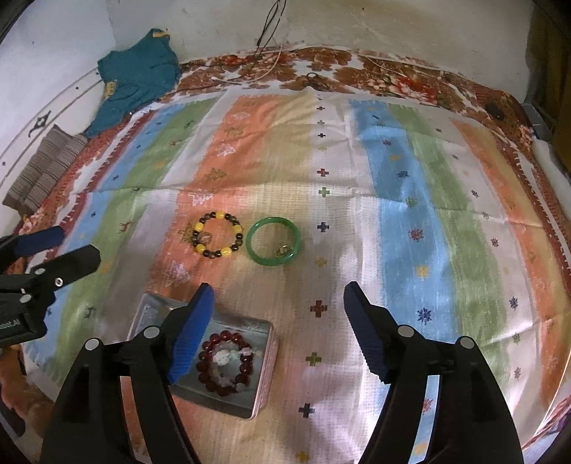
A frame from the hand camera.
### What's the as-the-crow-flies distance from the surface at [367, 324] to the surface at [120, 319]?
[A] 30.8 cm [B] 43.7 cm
[A]

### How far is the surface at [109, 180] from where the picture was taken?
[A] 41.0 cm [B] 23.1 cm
[A]

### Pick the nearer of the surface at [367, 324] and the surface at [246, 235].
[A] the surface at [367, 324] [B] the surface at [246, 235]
[A]

